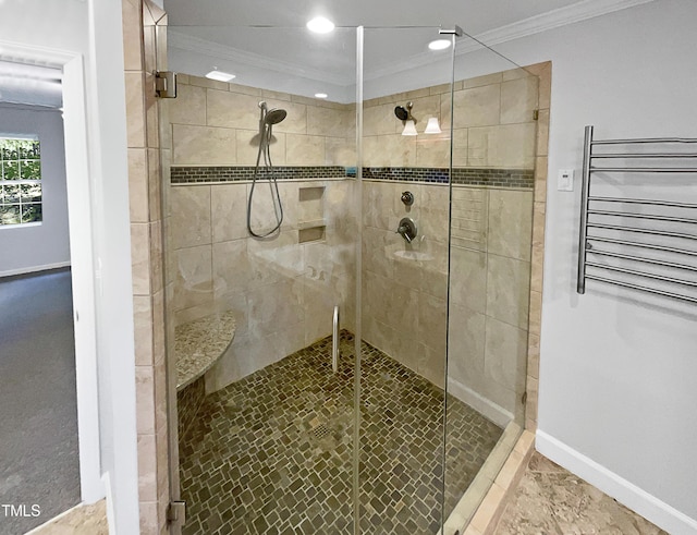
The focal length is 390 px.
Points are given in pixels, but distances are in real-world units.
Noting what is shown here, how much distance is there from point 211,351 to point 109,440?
1.63 feet

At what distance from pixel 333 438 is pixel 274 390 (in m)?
0.32

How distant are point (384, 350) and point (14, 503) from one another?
6.27ft

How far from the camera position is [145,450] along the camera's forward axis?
52.8 inches

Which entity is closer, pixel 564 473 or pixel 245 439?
pixel 245 439

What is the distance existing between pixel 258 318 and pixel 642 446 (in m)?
1.87

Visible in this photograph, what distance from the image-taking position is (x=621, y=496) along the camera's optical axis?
189cm

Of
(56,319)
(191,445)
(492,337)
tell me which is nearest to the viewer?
(191,445)

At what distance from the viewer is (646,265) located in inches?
67.9

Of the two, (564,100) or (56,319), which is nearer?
(564,100)

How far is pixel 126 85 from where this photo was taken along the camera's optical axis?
1.20 m

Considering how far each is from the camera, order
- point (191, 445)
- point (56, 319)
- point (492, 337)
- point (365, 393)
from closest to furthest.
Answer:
1. point (191, 445)
2. point (365, 393)
3. point (492, 337)
4. point (56, 319)

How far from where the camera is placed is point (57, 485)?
6.47 ft

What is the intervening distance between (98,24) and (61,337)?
3619 mm

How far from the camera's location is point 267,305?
1759 millimetres

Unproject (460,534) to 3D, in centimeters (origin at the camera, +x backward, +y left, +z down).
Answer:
(-168, -48, 114)

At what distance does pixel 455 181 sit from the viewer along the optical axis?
6.61ft

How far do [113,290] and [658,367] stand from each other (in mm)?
2213

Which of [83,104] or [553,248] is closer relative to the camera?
[83,104]

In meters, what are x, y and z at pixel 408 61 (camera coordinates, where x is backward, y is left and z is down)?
(-1.93, -0.30, -1.01)

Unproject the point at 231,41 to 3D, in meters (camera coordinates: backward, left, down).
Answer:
(-1.58, 0.47, -0.91)

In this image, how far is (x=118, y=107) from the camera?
47.1 inches

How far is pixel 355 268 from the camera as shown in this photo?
5.95 feet
